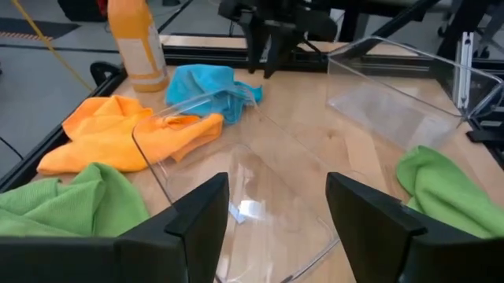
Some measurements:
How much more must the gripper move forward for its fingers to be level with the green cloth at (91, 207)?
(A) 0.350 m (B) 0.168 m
B

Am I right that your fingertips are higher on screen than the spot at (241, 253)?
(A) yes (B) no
A

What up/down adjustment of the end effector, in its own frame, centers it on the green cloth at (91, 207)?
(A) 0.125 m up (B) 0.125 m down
B

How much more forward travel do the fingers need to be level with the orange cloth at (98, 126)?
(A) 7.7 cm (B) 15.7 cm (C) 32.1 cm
C

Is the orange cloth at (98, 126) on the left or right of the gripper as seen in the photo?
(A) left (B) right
A

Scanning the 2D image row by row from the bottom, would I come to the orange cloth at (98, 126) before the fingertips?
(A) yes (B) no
B

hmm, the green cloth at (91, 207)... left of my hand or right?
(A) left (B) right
A

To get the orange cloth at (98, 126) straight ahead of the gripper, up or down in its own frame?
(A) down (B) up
A

